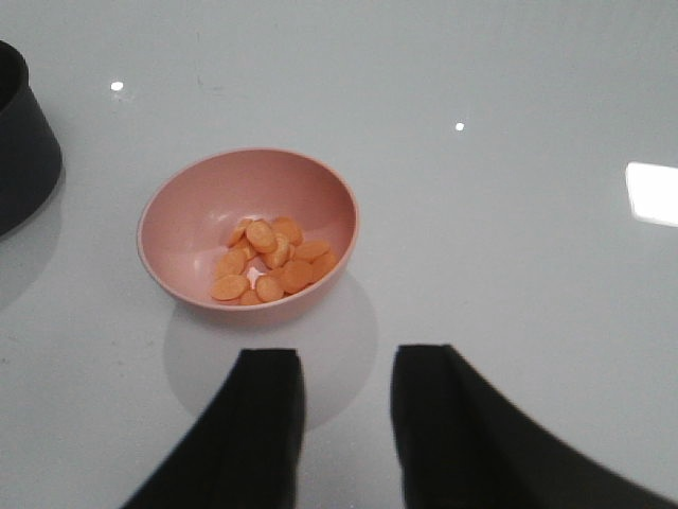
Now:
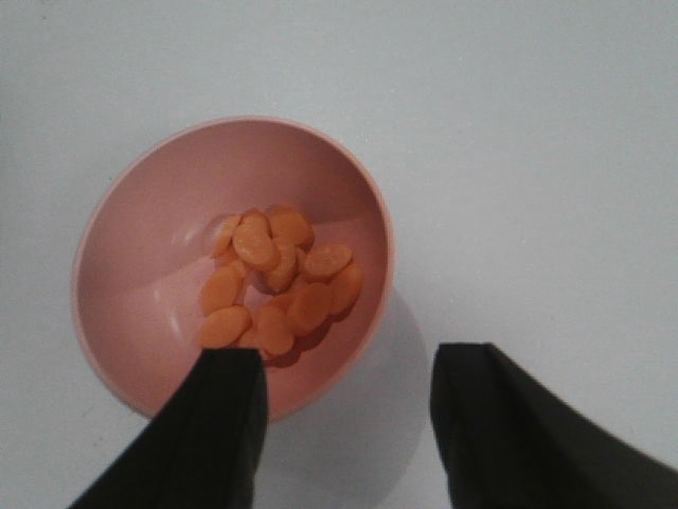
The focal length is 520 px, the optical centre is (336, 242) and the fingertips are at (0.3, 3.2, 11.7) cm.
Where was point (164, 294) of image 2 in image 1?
[191, 263]
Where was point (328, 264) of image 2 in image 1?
[312, 252]
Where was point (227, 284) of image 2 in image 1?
[238, 262]
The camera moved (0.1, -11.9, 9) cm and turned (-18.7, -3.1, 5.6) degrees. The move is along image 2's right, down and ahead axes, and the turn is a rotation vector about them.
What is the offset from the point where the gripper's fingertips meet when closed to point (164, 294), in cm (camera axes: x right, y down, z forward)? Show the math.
Match in image 1: (191, 263)
Lens distortion: small
Corrected for the turn = (191, 263) rotated by (18.7, 3.1, -5.6) degrees = (211, 104)
Disparity in y = 104 - 294 = -190 px
Pixels from centre = 104 - 242 = -138 px
Depth = (focal length * move down - pixels from centre * move ahead) / disparity = (520 * (-11.9) - (-138) * 9) / (-190) = (-6188 - (-1242)) / (-190) = -4946 / (-190) = 26.0 cm
Right of the camera = (x - centre x) * depth / focal length = (164 - 336) * 26.0 / 520 = -8.6 cm
Down from the camera = (y - centre y) * depth / focal length = (294 - 242) * 26.0 / 520 = 2.6 cm
Offset = (right, down, depth) - fingertips = (-8.6, 2.6, 26.0) - (0.3, 3.2, 11.7) = (-8.9, -0.6, 14.3) cm
Is that point where the fingertips would close? no
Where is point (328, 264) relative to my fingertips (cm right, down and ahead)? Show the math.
Match in image 1: (312, 252)
Lens distortion: small
Corrected for the turn = (312, 252) rotated by (18.7, 3.1, -5.6) degrees = (332, 78)
Disparity in y = 78 - 264 = -186 px
Pixels from centre = 78 - 242 = -164 px
Depth = (focal length * move down - pixels from centre * move ahead) / disparity = (520 * (-11.9) - (-164) * 9) / (-186) = (-6188 - (-1476)) / (-186) = -4712 / (-186) = 25.3 cm
Right of the camera = (x - centre x) * depth / focal length = (328 - 336) * 25.3 / 520 = -0.4 cm
Down from the camera = (y - centre y) * depth / focal length = (264 - 242) * 25.3 / 520 = 1.1 cm
Offset = (right, down, depth) - fingertips = (-0.4, 1.1, 25.3) - (0.3, 3.2, 11.7) = (-0.7, -2.1, 13.6) cm
Is that point where the fingertips would close? no
